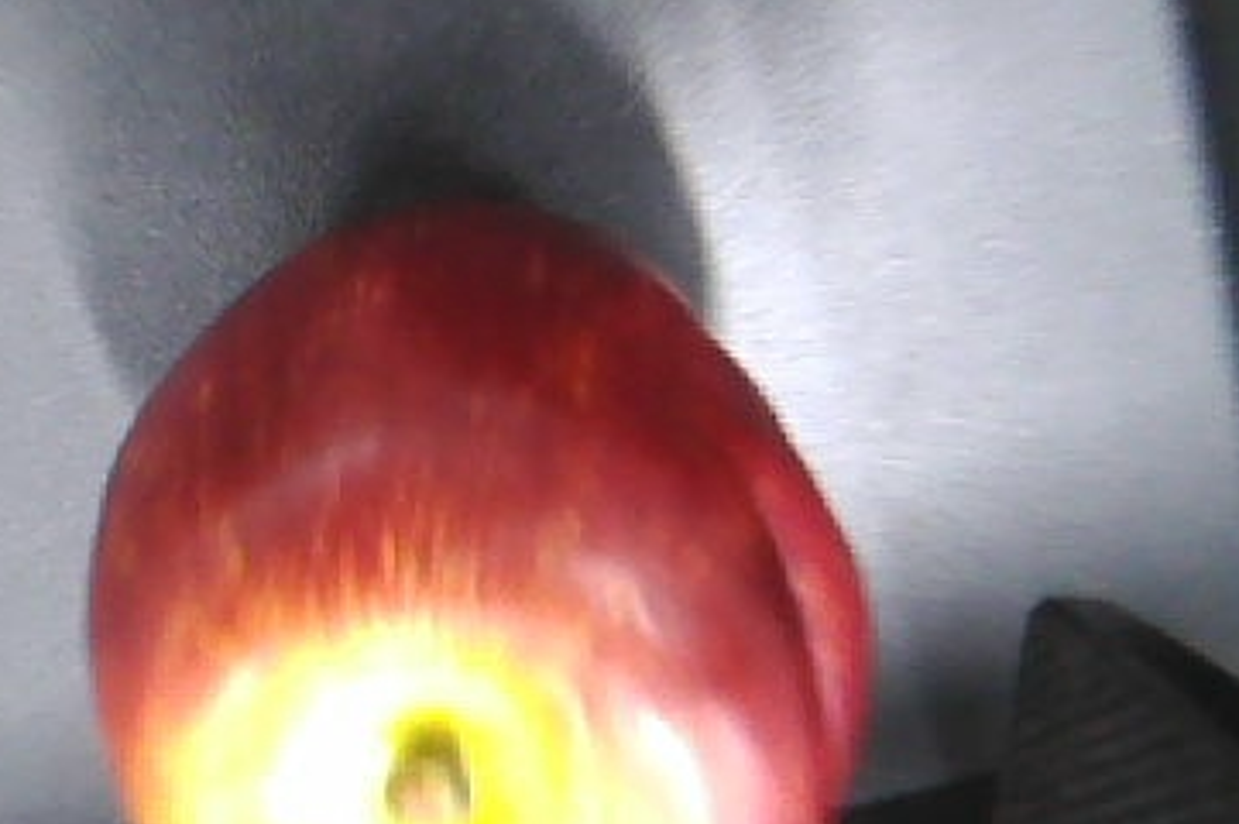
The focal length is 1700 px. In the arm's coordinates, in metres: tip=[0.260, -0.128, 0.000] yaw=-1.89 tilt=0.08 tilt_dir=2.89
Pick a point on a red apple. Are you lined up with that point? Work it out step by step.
Red apple: pixel (482, 623)
Where the gripper would land: (419, 616)
Gap right in the image ≈ 0.004 m
Gap up in the image ≈ -0.001 m
Image right, in the arm's axes = (cos(yaw), sin(yaw)) = (cos(-1.89), sin(-1.89)) = (-0.314, -0.949)
Image up, in the arm's axes = (-sin(yaw), cos(yaw)) = (0.949, -0.314)
Move = gap right · image right + gap up · image up = 0.004 · (-0.314, -0.949) + (-0.001) · (0.949, -0.314) = (-0.002, -0.003) m
Goal = tip + move = (0.260, -0.128) + (-0.002, -0.003) = (0.258, -0.131) m
Distance to move = √((-0.002)² + (-0.003)²) = 0.004 m
Lined up (within 0.02 m)? 0.004 < 0.02, so yes
